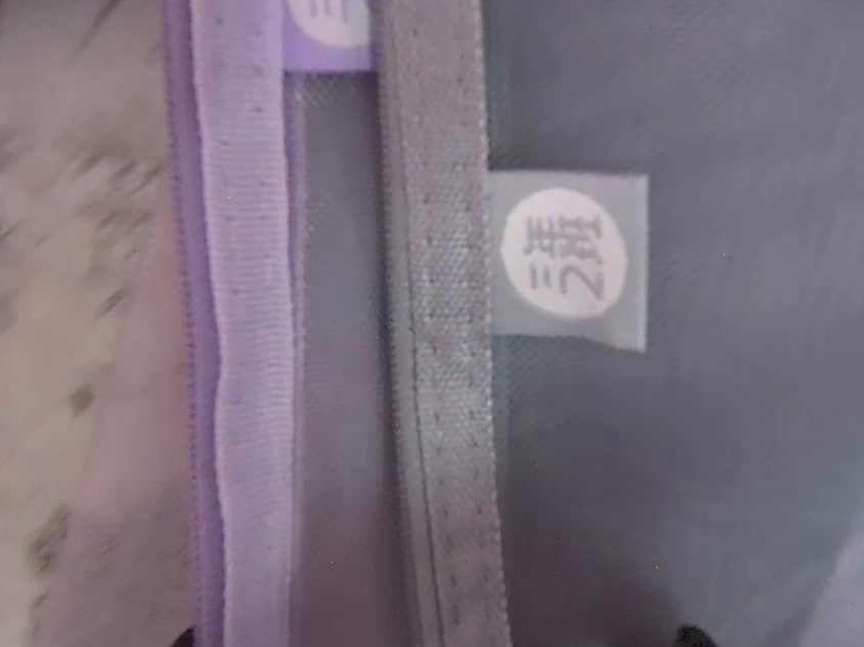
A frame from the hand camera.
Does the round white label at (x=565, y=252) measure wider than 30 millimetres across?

no

